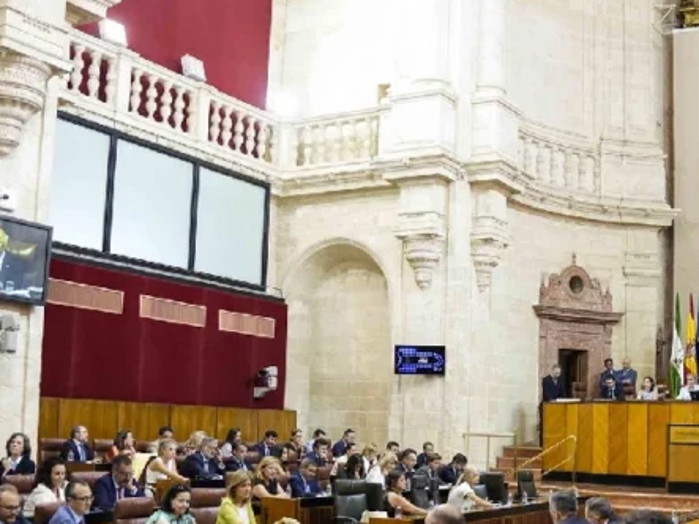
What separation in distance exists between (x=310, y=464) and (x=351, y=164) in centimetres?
531

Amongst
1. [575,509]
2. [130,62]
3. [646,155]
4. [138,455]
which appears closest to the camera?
[575,509]

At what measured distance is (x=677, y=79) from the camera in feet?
56.8

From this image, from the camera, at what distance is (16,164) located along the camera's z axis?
945 centimetres

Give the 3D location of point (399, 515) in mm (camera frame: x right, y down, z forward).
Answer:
(462, 2323, 8975)

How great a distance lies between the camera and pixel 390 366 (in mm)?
14915

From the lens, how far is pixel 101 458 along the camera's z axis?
10.7 meters

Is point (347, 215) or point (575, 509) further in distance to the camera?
point (347, 215)

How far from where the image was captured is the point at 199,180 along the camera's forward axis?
14.2 meters

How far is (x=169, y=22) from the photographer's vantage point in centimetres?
1446

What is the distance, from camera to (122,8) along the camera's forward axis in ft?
45.3

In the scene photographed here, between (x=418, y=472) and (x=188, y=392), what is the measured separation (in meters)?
4.35

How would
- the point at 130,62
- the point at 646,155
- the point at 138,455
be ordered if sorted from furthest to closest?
the point at 646,155 → the point at 130,62 → the point at 138,455

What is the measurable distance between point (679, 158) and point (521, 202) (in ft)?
12.0

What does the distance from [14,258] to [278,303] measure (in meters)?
6.38

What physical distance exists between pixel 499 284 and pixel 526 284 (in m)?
0.69

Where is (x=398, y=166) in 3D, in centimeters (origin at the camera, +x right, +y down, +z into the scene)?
(71, -134, 1427)

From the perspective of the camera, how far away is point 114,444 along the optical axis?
10.7 m

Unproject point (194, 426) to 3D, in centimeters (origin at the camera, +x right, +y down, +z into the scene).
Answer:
(-205, 222, 1347)

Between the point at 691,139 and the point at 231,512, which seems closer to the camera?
the point at 231,512

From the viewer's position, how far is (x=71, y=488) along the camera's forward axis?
6047mm

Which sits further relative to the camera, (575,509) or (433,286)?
(433,286)

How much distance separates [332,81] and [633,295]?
6.09 m
